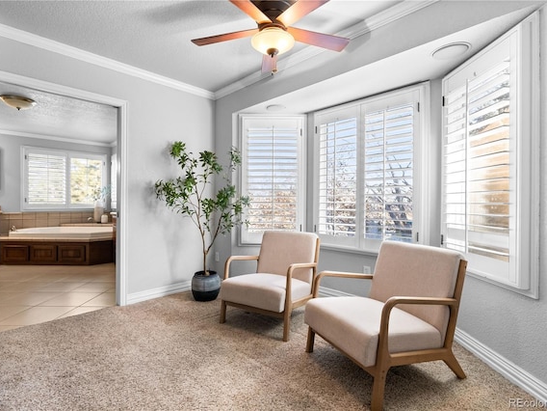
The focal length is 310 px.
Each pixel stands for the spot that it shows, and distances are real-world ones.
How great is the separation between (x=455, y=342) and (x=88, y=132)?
23.4ft

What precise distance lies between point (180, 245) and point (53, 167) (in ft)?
15.7

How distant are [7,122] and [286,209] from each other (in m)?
5.54

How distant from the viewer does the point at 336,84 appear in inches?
122

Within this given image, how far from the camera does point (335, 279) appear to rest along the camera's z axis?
3.67 m

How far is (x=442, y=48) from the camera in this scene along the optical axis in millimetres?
2383

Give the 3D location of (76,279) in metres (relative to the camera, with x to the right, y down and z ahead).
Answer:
(-2.88, 1.08, 4.49)

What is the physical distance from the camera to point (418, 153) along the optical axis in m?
3.00

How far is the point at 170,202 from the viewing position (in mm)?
3611

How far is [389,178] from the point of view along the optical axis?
3201mm

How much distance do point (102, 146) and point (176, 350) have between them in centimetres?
669

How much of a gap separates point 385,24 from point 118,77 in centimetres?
272

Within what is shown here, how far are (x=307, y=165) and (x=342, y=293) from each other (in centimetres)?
159

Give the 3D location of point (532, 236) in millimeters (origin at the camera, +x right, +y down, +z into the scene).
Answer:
(1542, 187, 1931)

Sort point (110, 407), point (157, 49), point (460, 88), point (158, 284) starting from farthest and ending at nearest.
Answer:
point (158, 284) > point (157, 49) > point (460, 88) > point (110, 407)

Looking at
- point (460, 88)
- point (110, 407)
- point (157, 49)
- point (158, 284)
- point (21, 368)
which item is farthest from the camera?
point (158, 284)

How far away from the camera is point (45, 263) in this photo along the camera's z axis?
5342 millimetres

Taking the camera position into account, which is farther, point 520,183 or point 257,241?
point 257,241

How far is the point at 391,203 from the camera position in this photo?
319 centimetres

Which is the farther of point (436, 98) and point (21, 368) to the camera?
point (436, 98)

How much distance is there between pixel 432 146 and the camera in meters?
2.95

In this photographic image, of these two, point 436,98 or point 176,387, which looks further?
point 436,98

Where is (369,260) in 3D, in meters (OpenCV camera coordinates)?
(1.02, 0.58, 3.39)
